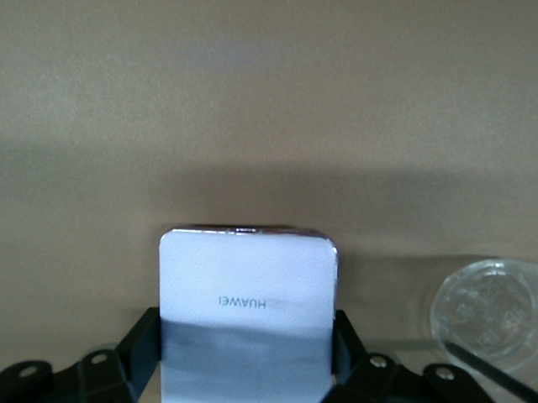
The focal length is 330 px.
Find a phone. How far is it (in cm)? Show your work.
Position in the image: (249, 291)
Endpoints: (160, 314), (334, 314)
Size in pixels = 334 - 160 = 174 px
Real size ≈ 7.4 cm
Depth = focal length · real size / size in pixels = 330 · 7.4 / 174 = 14.0 cm
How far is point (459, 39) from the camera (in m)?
0.146
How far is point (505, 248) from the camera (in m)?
0.164
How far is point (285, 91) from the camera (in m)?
0.146
